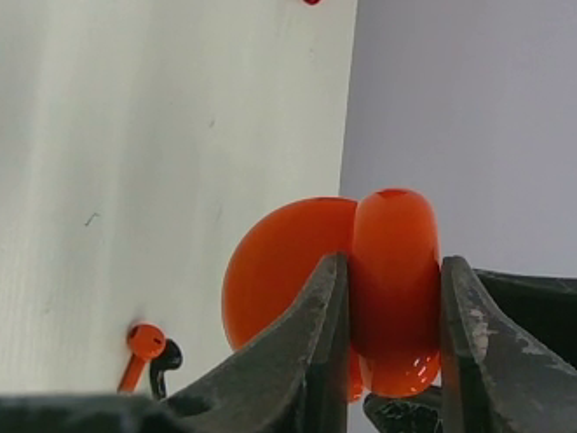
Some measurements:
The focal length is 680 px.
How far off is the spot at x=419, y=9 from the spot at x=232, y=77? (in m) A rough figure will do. 0.47
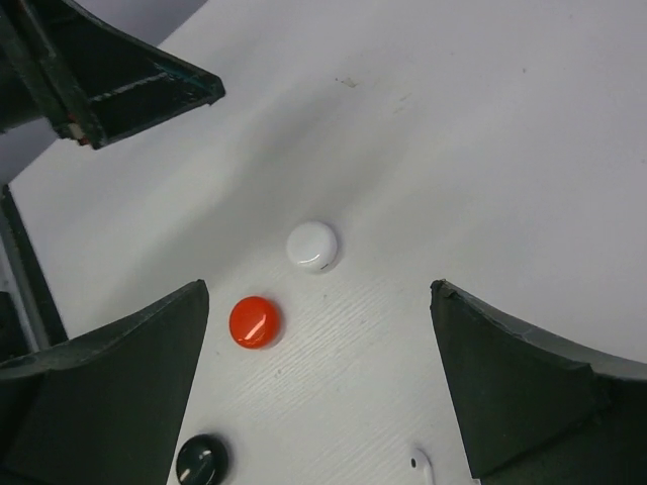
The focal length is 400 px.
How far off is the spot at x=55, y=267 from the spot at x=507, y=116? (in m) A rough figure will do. 0.55
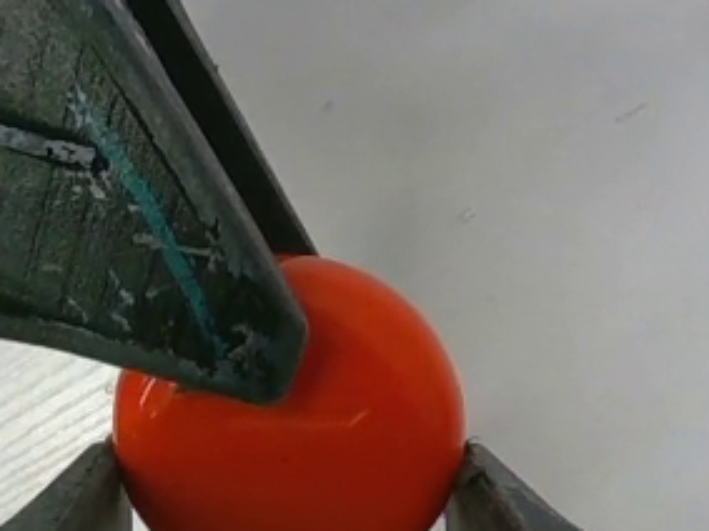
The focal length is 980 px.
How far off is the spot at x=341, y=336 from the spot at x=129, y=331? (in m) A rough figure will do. 0.03
